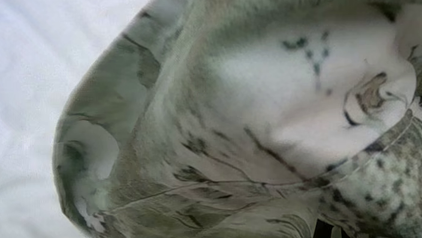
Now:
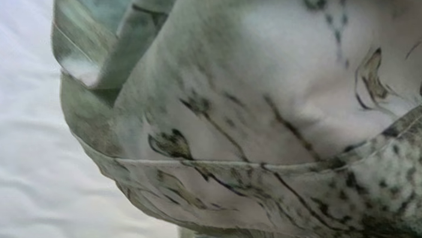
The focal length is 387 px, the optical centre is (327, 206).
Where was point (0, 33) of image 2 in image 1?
[57, 64]
